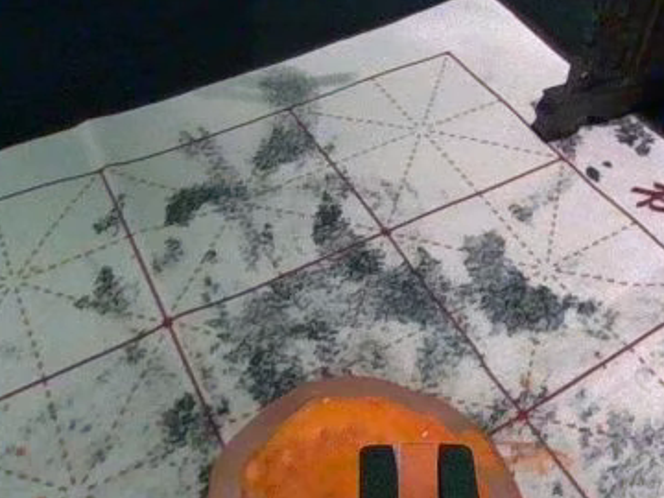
### the depth at the round dish at (x=277, y=471)? Answer in a sentence.
The depth at the round dish at (x=277, y=471) is 0.234 metres.

### I want to know how far the block at (x=419, y=474) is from the camera. Answer in a sentence.
By my estimate, the block at (x=419, y=474) is 0.152 metres from the camera.

### Does the camera see pixel (x=205, y=373) at a greater distance than pixel (x=161, y=128)?
Nope

### farther from camera: pixel (x=628, y=467) or pixel (x=297, y=174)? Answer in a sentence.
Seen from the camera, of pixel (x=628, y=467) and pixel (x=297, y=174) the further one is pixel (x=297, y=174).

### Could you estimate how far pixel (x=28, y=253) is from the camera? Answer in a sentence.
Pixel (x=28, y=253) has a depth from the camera of 0.318 metres.

